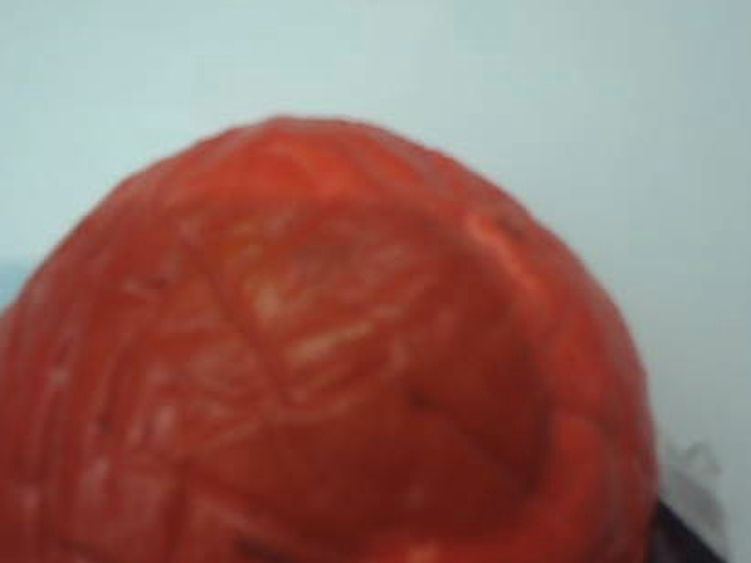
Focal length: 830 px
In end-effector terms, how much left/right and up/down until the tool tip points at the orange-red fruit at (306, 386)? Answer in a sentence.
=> To point right at the orange-red fruit at (306, 386), I need to shift 0.3 cm right and 3.1 cm up.
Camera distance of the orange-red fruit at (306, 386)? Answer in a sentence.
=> The distance between the camera and the orange-red fruit at (306, 386) comes out to 6.9 cm.
